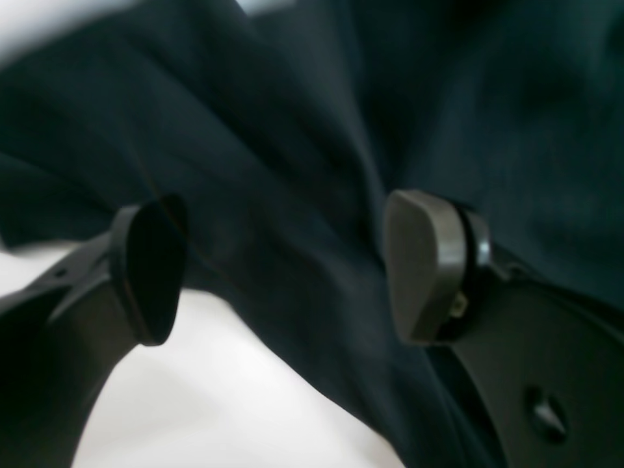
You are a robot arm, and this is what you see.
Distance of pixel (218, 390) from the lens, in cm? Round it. 24
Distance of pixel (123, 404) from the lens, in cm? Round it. 26
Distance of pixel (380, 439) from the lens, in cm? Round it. 22
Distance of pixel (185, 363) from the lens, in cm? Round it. 24
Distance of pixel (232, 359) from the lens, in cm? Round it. 23
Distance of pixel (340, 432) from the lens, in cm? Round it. 22
